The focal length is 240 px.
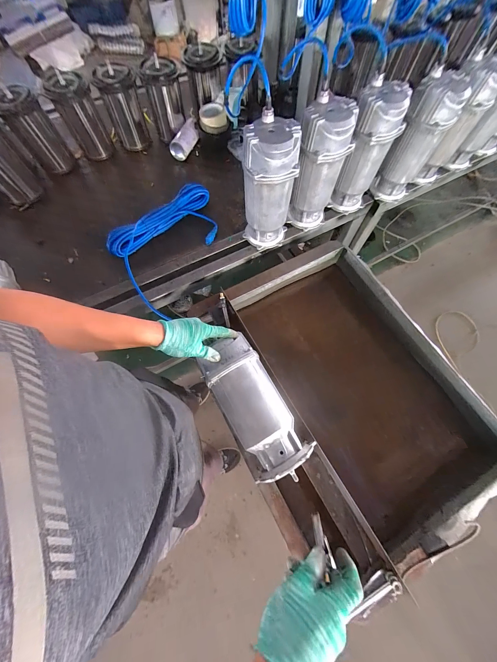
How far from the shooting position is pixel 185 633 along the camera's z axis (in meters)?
1.064

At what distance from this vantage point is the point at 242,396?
50.2cm

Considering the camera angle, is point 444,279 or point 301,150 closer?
point 301,150

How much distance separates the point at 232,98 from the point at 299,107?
0.914 feet

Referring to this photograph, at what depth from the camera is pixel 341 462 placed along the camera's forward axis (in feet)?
2.514

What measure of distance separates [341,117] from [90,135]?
2.931ft

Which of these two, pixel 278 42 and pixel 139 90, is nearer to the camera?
pixel 278 42

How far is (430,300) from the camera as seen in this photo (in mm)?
1790

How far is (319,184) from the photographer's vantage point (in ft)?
2.149

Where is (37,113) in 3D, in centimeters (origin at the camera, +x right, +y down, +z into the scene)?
(-69.2, -71.4, 79.6)

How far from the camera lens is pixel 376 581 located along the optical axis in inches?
18.37

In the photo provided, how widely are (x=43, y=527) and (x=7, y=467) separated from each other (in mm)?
47

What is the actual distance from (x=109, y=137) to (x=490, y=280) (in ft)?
8.530

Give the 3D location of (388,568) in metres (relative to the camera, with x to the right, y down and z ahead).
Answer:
(0.273, 0.465, 0.476)

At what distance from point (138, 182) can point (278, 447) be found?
104.8cm

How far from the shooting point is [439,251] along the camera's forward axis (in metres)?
1.818

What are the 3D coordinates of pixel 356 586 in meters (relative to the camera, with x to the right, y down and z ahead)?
(0.134, 0.317, 0.301)

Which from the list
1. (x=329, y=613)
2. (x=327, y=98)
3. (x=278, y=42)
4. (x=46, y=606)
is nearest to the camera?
(x=46, y=606)

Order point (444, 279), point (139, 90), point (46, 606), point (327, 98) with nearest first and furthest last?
point (46, 606) < point (327, 98) < point (139, 90) < point (444, 279)

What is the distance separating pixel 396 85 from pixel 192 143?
0.689m

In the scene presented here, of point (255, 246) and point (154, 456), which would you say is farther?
point (255, 246)

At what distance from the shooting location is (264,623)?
285 millimetres

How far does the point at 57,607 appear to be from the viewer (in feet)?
0.496
